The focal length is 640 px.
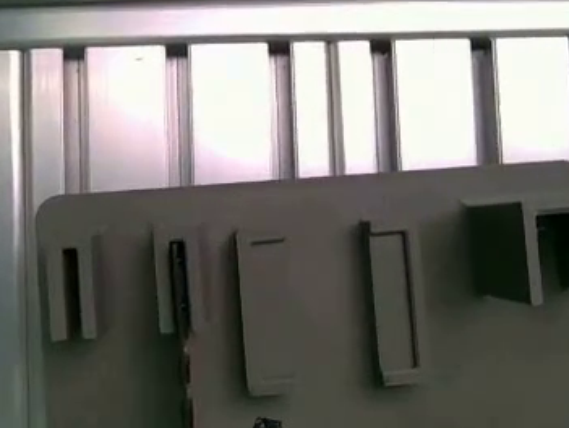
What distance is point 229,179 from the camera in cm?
24.2

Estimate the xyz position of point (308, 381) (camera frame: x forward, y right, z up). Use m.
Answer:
(0.240, 0.008, -0.061)

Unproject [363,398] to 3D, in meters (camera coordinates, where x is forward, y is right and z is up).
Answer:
(0.243, 0.028, -0.067)

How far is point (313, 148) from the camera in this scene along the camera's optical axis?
24.9 cm

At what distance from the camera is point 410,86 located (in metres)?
0.255

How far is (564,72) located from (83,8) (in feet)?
0.623

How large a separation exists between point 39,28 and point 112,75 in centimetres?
3.4

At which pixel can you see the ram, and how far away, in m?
[183,338], 0.213 m

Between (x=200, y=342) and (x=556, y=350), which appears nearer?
(x=200, y=342)

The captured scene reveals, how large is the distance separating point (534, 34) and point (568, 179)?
0.193 feet

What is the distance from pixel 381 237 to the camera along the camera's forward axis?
9.28 inches

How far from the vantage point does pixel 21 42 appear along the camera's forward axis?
23.3 centimetres

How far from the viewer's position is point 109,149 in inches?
9.30

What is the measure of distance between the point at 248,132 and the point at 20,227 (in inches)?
3.68

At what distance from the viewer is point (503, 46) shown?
26.1 cm

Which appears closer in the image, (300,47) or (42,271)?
(42,271)

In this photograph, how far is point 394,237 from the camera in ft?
0.776
